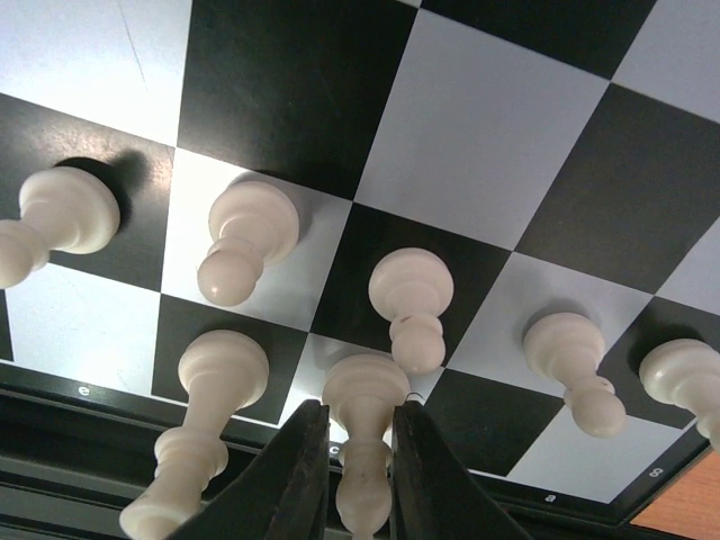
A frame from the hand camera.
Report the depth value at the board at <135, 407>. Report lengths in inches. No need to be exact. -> 4 inches.
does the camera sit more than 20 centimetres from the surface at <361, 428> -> No.
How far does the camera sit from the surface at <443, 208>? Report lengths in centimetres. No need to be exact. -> 8 centimetres.
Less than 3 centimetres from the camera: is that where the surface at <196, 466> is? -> No.
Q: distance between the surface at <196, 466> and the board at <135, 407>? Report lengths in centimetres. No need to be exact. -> 5 centimetres.
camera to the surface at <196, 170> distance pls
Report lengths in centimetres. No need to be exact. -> 8 centimetres.
